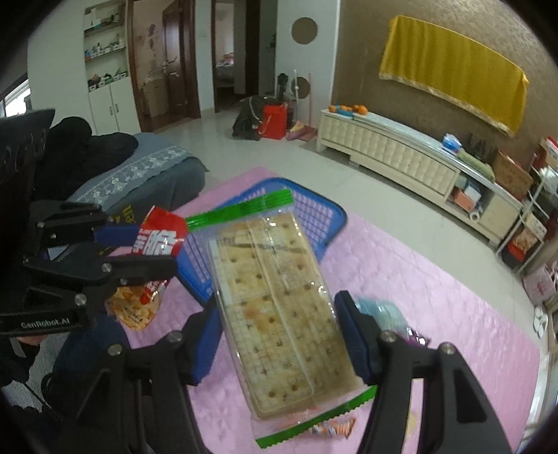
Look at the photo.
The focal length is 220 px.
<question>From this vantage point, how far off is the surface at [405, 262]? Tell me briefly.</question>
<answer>From the viewpoint of this photo, the surface at [405, 262] is 409 millimetres away.</answer>
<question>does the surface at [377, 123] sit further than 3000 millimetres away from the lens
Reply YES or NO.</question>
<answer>NO.</answer>
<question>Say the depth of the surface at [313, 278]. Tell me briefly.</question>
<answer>The z-distance from the camera to the surface at [313, 278] is 97 millimetres.</answer>
